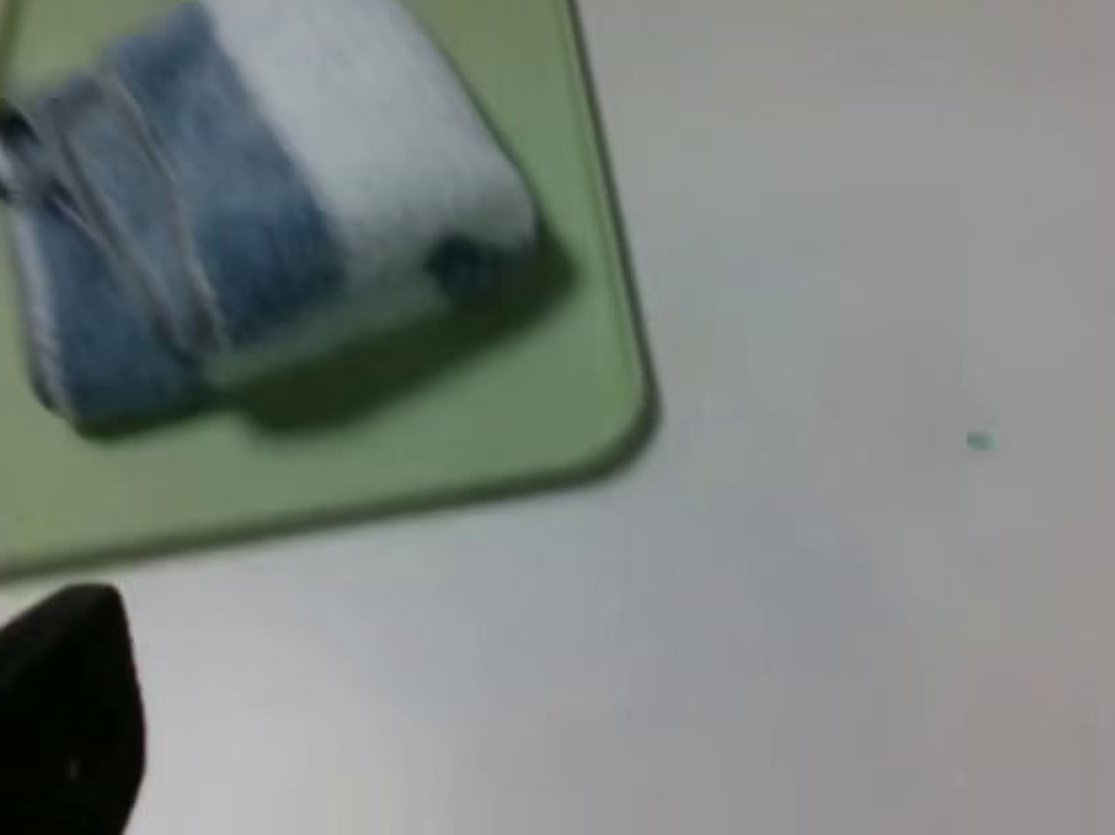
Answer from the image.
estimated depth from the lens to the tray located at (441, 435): 42.5 cm
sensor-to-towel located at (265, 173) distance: 40.0 cm
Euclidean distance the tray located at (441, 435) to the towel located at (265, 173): 10.6 cm
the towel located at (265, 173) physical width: 16.9 cm
